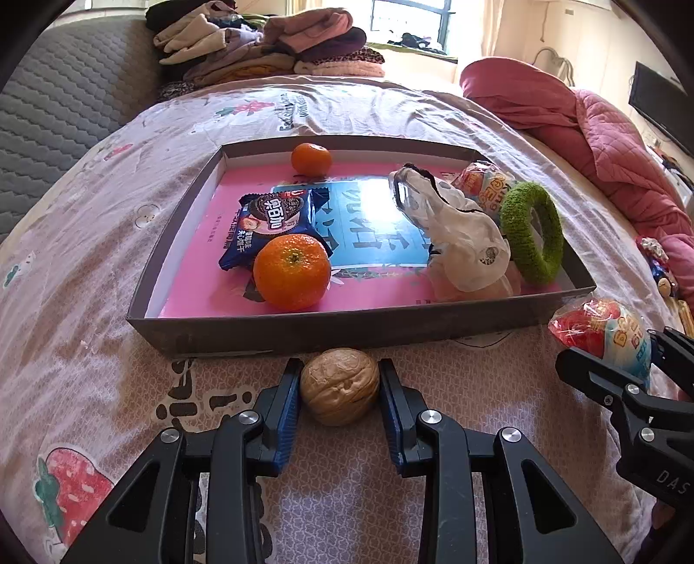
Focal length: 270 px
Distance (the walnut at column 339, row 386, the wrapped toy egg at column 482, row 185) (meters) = 0.181
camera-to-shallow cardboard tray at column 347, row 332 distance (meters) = 0.120
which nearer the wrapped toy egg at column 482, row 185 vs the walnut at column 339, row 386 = walnut
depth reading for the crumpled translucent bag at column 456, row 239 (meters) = 0.112
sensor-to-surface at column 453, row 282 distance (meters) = 0.124
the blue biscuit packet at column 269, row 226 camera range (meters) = 0.154
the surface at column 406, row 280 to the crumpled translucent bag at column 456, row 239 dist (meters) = 0.054
